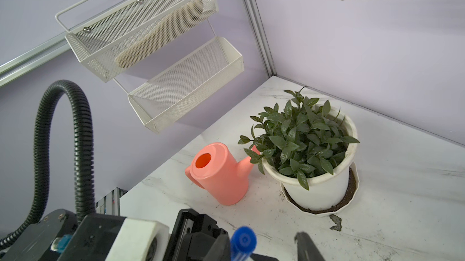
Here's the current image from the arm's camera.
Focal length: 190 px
In the camera's image, would moving the blue pen cap near (242, 246) straight to the right head it toward the potted plant? Answer: yes
Advising a photographer using on-camera flash on two matching objects: which risks being overexposed, the potted plant or the blue pen cap near (242, 246)? Answer: the blue pen cap
Which of the blue pen cap near (242, 246) or the potted plant could be slid right, as the camera sees it, without getting any closer to the other? Answer: the potted plant
Scanning the photo bottom row first and moving up, which gets encountered later, the potted plant or the blue pen cap near (242, 246)? Answer: the potted plant
Reading the picture downward from its upper edge, which comes last, the blue pen cap near (242, 246) or the potted plant? Answer: the blue pen cap
If two balls were rolled at equal speed straight from the camera, one to the potted plant and one to the blue pen cap near (242, 246), which object would be hit first, the potted plant or the blue pen cap near (242, 246)? Answer: the blue pen cap
